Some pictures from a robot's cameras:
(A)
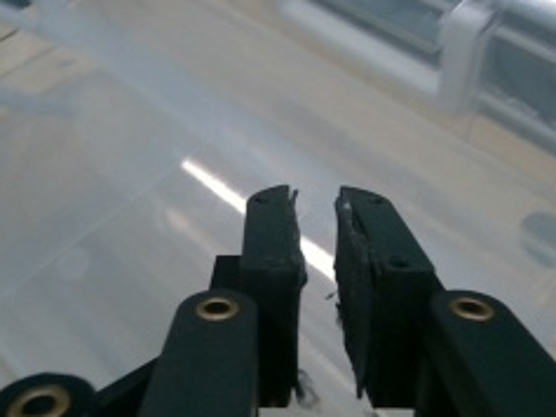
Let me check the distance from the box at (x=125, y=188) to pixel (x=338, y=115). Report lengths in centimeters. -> 19.2 cm.
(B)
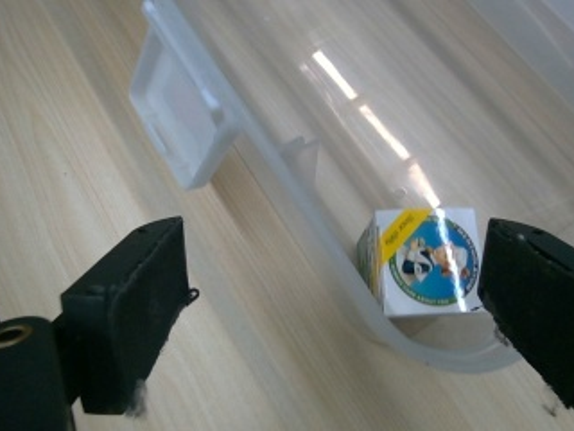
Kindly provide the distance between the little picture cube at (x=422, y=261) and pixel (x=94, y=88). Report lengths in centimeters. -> 24.4 cm.
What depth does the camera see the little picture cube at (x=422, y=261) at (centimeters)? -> 16.1 cm.
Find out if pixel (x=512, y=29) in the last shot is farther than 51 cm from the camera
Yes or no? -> No.
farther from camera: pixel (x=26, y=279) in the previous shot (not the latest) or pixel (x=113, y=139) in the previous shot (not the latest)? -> Pixel (x=113, y=139) in the previous shot (not the latest).
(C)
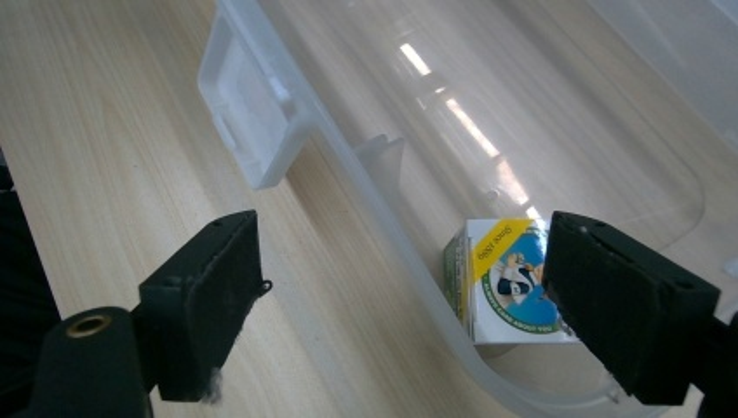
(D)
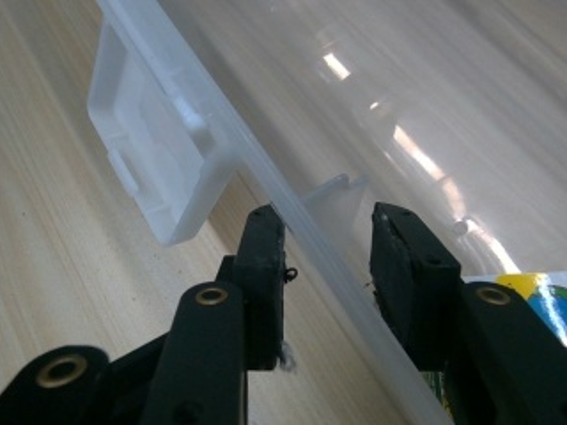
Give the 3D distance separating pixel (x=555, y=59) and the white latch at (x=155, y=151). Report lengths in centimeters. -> 21.3 cm.
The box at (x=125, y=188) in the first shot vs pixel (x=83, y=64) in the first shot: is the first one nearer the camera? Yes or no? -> Yes.
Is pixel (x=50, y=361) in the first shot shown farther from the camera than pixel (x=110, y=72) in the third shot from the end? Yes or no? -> Yes.
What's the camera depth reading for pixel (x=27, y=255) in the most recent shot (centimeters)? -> 18.8 cm.
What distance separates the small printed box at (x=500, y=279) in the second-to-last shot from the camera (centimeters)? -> 13.7 cm.
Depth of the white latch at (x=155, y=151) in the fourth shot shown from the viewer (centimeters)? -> 12.9 cm.
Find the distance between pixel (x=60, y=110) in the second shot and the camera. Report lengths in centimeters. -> 26.8 cm.
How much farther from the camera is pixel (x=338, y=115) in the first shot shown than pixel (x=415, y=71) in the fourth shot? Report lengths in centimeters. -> 24.4 cm.
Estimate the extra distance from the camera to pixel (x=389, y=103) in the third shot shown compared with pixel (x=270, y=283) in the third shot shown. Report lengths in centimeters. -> 3.4 cm.
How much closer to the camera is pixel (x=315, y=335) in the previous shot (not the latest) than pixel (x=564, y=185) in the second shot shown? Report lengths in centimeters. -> 4.3 cm.
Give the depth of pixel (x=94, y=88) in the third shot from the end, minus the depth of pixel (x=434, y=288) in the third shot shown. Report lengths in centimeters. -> 7.6 cm.
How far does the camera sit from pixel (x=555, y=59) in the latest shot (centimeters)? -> 20.3 cm.
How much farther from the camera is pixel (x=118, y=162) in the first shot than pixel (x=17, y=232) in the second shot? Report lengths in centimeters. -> 17.3 cm.
